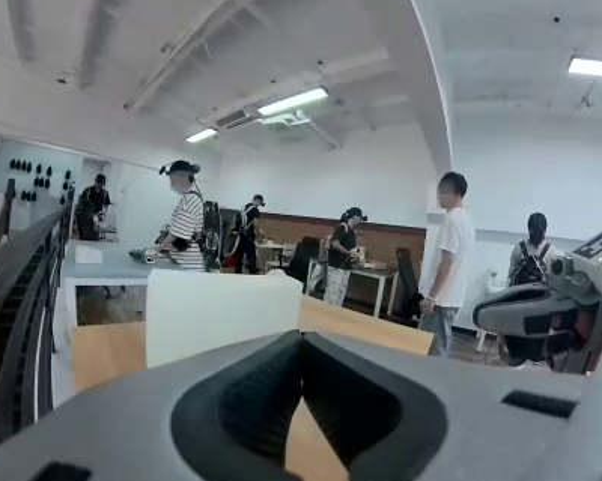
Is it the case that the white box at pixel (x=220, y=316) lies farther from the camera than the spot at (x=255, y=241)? No
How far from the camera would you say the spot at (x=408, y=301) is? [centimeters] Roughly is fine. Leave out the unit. 270
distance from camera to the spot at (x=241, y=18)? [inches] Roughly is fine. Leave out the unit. 73
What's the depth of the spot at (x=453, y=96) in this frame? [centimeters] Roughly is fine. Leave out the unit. 246
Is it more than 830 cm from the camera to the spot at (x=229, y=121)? No
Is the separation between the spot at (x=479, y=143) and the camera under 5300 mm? Yes
